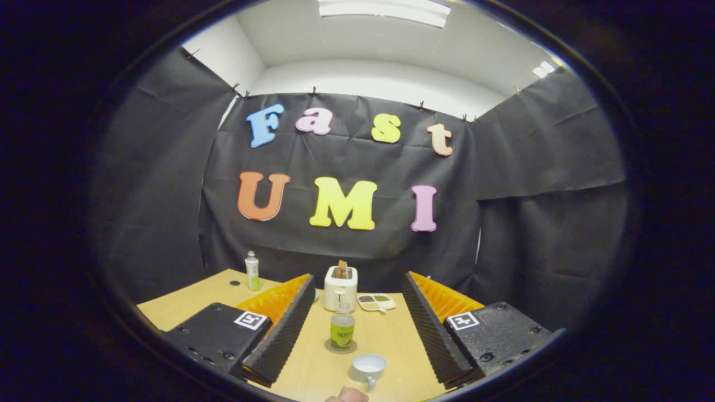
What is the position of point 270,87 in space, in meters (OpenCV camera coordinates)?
(-0.752, -1.100, 1.005)

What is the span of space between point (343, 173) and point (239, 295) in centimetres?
87.1

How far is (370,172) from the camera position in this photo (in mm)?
998

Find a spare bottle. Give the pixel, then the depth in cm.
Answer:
[252,271], 60.3 cm

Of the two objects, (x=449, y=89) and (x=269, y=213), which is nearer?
(x=269, y=213)

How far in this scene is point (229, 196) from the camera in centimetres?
80.9

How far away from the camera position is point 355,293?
60.0 cm

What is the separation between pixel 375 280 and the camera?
0.897 meters

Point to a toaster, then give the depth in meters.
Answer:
(341, 287), 0.575 meters

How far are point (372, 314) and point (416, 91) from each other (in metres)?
1.711

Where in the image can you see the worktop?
(184, 304)

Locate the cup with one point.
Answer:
[368, 367]

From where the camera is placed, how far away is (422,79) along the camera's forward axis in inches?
46.48

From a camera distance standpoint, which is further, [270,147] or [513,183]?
[270,147]

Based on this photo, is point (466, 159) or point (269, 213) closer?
point (269, 213)

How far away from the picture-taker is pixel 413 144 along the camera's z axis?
1.058 m

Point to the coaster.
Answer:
[351, 348]

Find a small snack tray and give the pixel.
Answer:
[376,302]

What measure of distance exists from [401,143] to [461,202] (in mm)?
581

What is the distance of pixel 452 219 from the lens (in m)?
1.025

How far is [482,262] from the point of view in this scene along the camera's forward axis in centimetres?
91.1

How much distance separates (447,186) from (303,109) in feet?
3.632

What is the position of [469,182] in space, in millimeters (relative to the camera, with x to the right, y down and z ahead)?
(729, -170, 1067)
